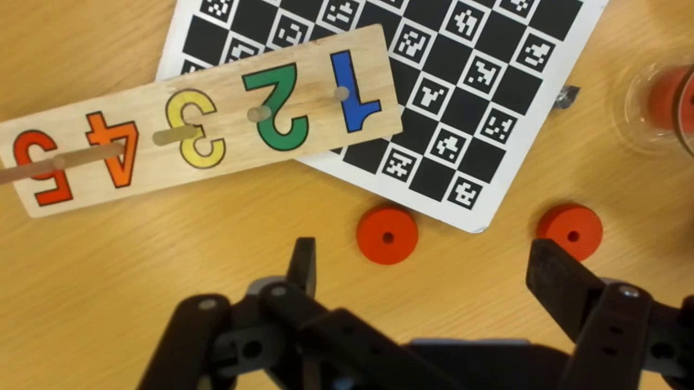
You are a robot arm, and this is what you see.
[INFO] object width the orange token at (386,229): 4 centimeters.
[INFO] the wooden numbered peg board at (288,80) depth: 20 centimeters.
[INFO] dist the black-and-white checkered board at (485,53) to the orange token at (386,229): 11 centimeters.
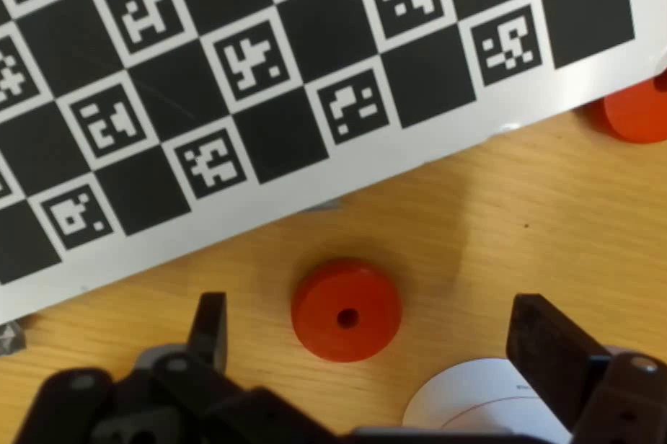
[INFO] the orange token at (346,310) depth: 18 centimeters.
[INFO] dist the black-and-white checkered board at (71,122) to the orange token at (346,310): 10 centimeters.
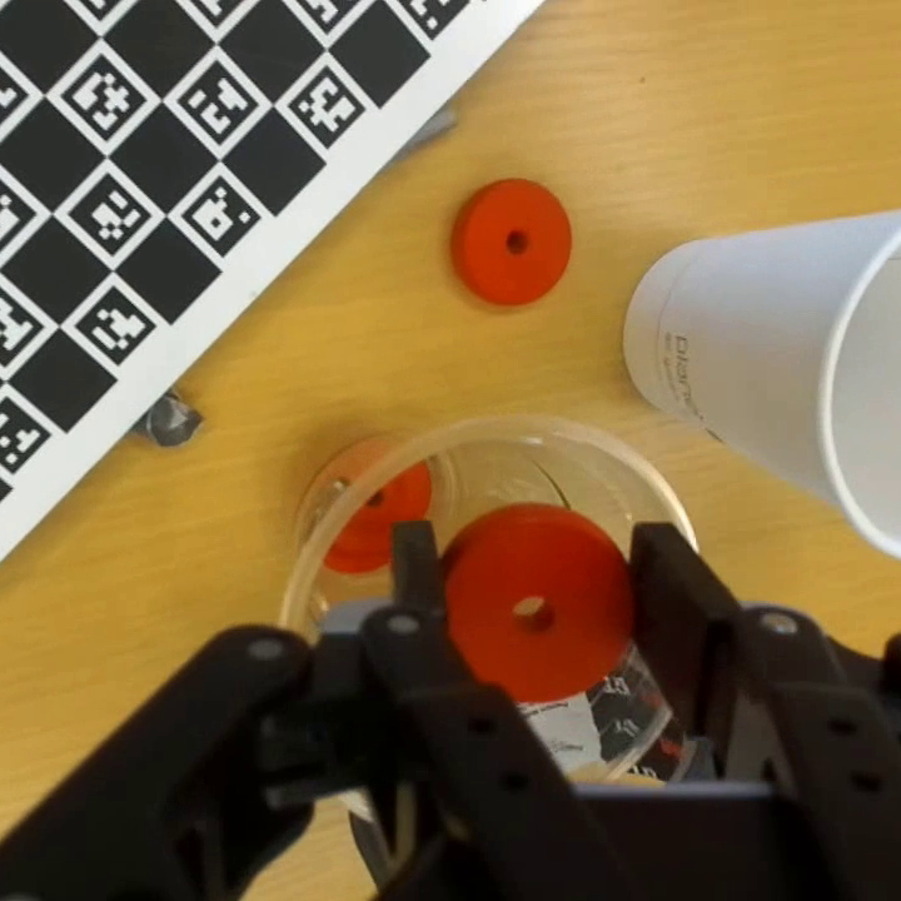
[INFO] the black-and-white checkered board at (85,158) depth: 23 centimeters.
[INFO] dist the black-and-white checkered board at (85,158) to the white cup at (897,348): 23 centimeters.
